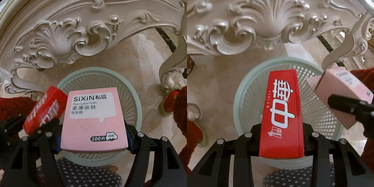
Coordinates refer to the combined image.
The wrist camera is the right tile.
**Width of the long red box near [282, 111] please. In centimetres, please.**
3 cm

